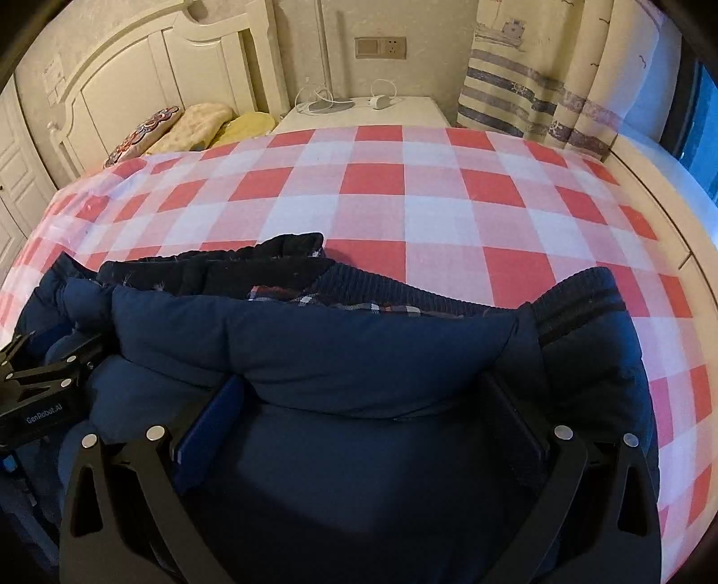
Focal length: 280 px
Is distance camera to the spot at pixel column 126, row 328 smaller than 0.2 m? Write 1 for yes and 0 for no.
1
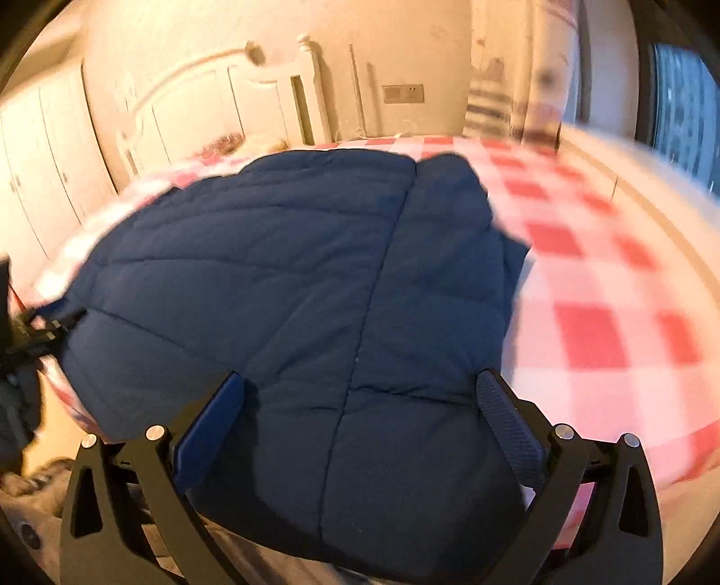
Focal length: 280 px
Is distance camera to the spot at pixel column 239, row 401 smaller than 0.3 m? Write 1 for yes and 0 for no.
1
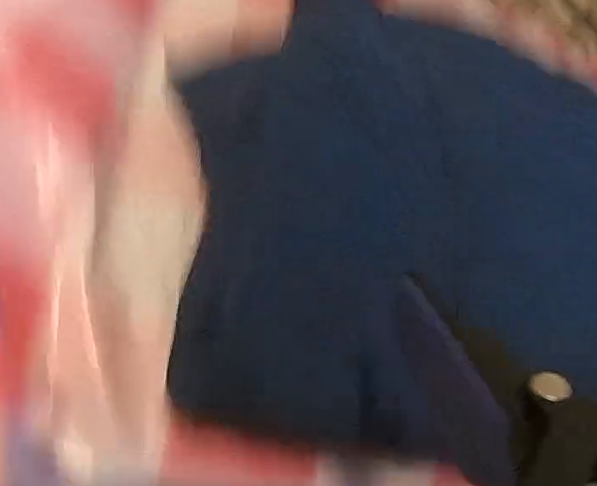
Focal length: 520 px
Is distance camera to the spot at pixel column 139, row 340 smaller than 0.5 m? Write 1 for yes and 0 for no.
1
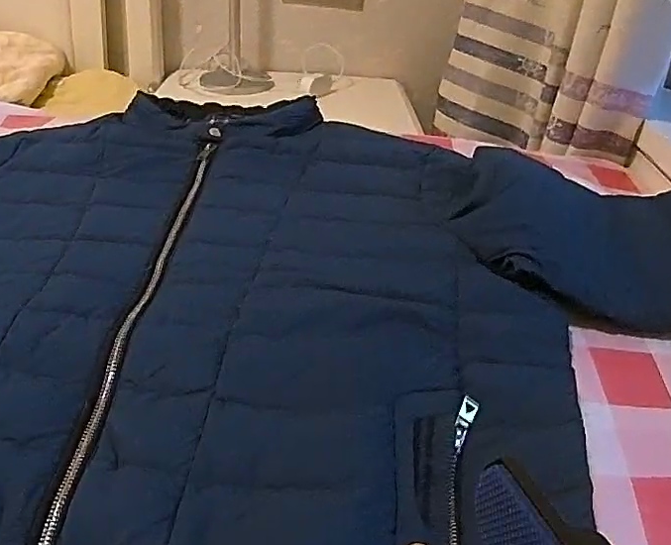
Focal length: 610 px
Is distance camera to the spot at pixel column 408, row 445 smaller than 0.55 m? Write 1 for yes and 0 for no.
1
